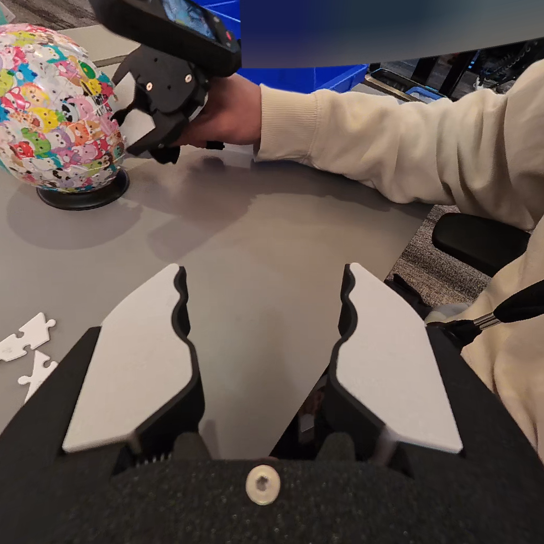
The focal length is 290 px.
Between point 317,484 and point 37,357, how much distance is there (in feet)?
0.774

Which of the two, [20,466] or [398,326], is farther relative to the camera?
[398,326]

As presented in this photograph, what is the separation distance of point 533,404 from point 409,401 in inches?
8.55

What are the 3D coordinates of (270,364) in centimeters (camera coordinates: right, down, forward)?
(-0.1, 7.4, 22.7)

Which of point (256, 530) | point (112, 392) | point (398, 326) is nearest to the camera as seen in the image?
point (256, 530)

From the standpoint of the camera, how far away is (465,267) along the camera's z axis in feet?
4.356

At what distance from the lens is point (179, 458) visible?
0.054m

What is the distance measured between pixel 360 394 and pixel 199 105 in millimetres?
282

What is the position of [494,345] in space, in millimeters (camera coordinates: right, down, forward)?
(187, 62, 241)

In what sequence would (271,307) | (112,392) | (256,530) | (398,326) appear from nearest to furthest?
(256,530)
(112,392)
(398,326)
(271,307)

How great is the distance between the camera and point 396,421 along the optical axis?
0.061 metres

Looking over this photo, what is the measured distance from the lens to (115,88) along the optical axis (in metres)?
0.289

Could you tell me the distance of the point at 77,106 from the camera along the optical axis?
229 millimetres

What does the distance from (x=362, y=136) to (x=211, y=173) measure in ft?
0.602

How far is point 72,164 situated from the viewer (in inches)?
9.62

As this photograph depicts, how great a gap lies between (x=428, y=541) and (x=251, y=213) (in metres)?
0.314

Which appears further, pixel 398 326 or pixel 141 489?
pixel 398 326

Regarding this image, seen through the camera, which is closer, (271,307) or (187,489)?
(187,489)

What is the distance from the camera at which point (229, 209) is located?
33.2 cm

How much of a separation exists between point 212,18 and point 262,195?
164 millimetres

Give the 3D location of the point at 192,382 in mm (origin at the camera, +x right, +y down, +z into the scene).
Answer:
(-20, 27, 70)

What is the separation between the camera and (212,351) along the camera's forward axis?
22.6 centimetres

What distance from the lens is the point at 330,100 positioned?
310mm
